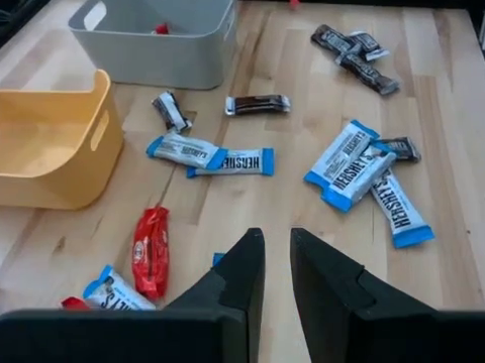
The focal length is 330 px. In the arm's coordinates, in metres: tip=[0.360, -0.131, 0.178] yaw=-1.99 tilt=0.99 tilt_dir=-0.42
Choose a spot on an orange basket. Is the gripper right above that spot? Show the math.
Orange basket: at (20, 147)
Going straight down, the gripper lands at: (262, 347)
Error right in the picture ~ -0.282 m
Error up in the picture ~ 0.217 m
Picture right, in the arm's axes = (cos(yaw), sin(yaw)) = (cos(-1.99), sin(-1.99)) = (-0.407, -0.913)
Picture up, in the arm's axes = (-sin(yaw), cos(yaw)) = (0.913, -0.407)
Move = error right * picture right + error up * picture up = -0.282 * (-0.407, -0.913) + 0.217 * (0.913, -0.407) = (0.313, 0.169) m
New position = tip + move = (0.360, -0.131) + (0.313, 0.169) = (0.673, 0.038) m
Length of the move = sqrt(0.313**2 + 0.169**2) = 0.356 m
Lined up (within 0.02 m)? 0.356 >= 0.02, so no
